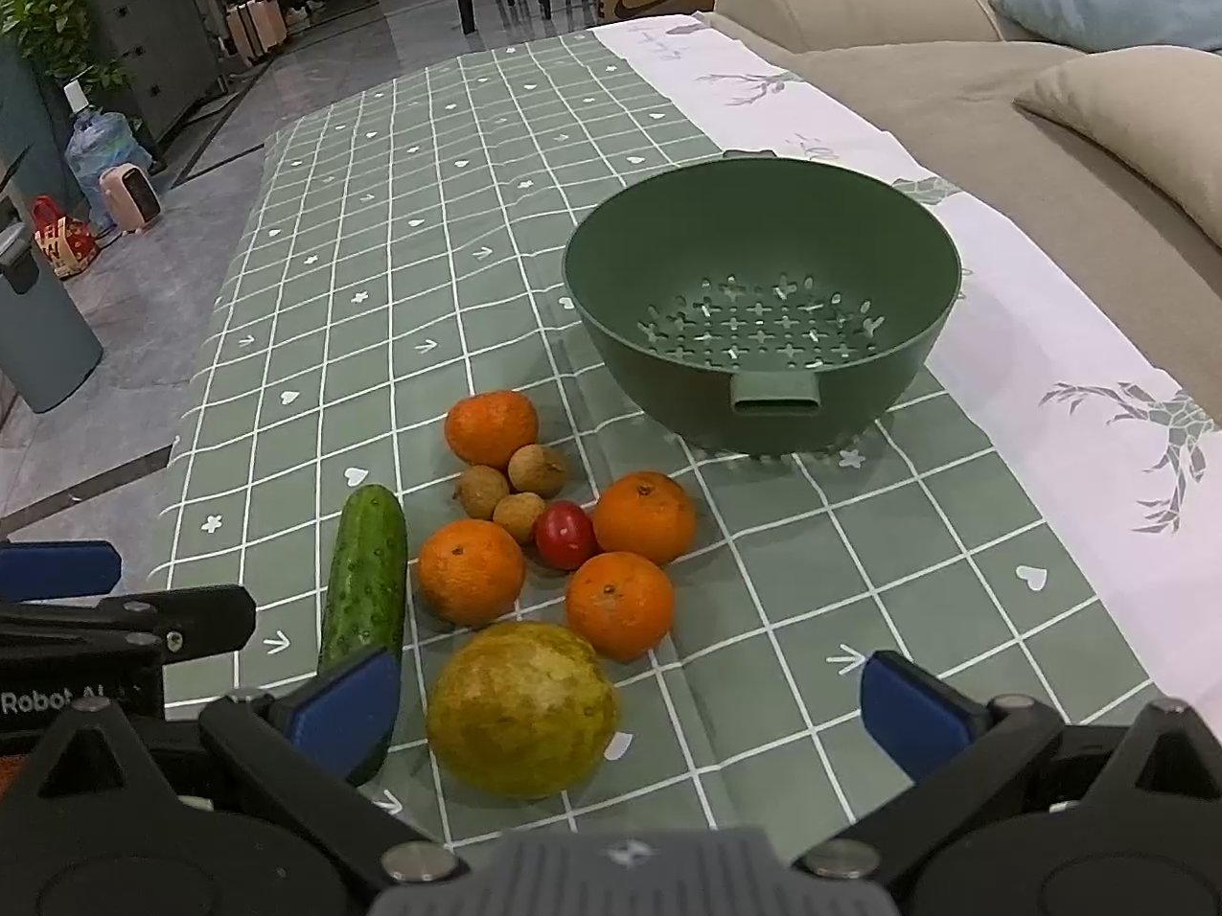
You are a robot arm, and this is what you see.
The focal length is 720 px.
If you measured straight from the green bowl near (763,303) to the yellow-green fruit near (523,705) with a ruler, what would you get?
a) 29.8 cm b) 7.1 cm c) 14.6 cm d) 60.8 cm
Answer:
a
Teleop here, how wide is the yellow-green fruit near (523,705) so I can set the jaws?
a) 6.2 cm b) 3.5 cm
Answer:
a
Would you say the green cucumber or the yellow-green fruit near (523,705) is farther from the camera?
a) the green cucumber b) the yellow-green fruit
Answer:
a
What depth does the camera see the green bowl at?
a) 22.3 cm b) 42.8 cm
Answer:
b
